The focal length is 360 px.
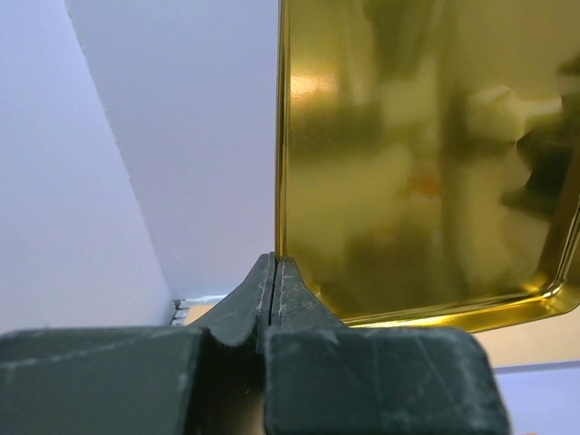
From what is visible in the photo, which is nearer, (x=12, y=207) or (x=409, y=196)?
(x=409, y=196)

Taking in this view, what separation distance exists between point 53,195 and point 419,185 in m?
0.483

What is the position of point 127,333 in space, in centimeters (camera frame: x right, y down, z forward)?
(-1.6, 1.1, 3.4)

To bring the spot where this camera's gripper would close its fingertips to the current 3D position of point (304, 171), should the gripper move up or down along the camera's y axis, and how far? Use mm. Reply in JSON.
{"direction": "up", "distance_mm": 38}

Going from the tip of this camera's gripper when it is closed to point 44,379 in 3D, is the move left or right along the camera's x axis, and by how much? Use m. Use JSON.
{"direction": "left", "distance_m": 0.016}

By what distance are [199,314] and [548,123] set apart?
739 millimetres

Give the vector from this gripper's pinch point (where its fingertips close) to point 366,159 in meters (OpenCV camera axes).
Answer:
(0.039, -0.044, 0.008)

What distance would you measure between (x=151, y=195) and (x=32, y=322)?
1.056 feet

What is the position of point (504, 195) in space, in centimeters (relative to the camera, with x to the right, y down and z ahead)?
(10.8, -1.4, 18.0)

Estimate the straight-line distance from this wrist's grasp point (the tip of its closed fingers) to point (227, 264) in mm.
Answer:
641

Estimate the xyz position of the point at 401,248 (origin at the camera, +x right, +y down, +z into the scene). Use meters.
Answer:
(0.053, 0.013, 0.172)

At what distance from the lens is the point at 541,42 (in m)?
0.161

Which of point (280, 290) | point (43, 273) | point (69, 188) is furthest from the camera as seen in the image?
point (69, 188)

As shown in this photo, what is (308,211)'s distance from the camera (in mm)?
153

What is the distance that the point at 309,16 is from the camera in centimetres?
13.5

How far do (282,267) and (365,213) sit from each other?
0.057 meters

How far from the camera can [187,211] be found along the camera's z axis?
705mm

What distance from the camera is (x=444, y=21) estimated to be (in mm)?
148

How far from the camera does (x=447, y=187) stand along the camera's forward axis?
0.171 meters

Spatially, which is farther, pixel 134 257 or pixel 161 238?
pixel 161 238

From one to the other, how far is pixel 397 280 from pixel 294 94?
10.1cm

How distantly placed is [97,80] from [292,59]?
0.568m

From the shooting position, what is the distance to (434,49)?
5.95 inches

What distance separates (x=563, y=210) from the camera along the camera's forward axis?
19.0 centimetres

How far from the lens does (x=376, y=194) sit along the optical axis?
0.162m

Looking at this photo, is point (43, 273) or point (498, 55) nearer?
point (498, 55)

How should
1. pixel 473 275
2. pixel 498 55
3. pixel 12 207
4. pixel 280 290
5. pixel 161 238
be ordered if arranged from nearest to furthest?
1. pixel 280 290
2. pixel 498 55
3. pixel 473 275
4. pixel 12 207
5. pixel 161 238
